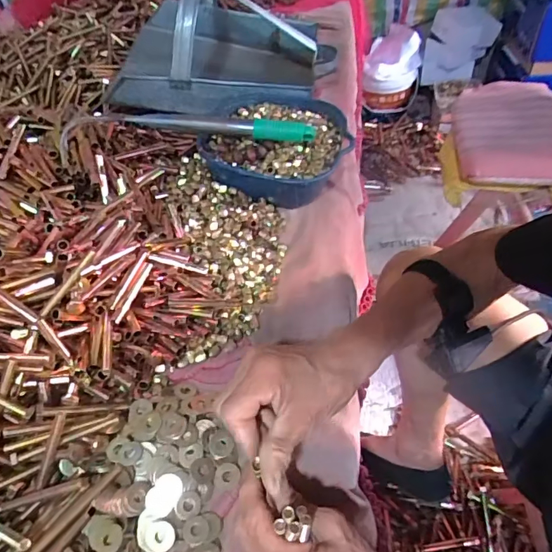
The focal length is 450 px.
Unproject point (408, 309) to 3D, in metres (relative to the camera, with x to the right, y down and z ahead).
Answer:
(0.120, 0.030, 0.415)

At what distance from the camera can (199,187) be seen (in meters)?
0.67

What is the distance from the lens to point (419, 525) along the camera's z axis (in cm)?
76.8

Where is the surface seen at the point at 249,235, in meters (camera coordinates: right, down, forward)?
(-0.037, -0.057, 0.640)

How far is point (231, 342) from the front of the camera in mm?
546

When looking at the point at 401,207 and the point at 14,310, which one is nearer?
the point at 14,310

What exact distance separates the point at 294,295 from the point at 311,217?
160mm

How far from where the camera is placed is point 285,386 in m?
0.35

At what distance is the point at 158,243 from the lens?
1.821 ft

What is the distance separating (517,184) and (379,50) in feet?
2.86

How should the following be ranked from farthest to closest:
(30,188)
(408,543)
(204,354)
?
(408,543) → (30,188) → (204,354)

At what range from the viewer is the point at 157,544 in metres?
0.40

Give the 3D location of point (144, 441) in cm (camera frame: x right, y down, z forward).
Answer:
(-13.4, 16.9, 45.8)

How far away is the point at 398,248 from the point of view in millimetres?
1279

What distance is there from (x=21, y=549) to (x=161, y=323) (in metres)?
0.25

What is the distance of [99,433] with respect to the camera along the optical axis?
1.500ft

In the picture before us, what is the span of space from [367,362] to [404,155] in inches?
52.11

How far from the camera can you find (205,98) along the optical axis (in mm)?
805

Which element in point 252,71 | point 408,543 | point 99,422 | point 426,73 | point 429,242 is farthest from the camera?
point 426,73

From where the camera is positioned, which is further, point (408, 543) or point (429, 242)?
point (429, 242)

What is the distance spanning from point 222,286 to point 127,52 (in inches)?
27.96

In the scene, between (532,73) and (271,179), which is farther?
(532,73)

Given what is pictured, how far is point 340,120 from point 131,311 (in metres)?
0.45
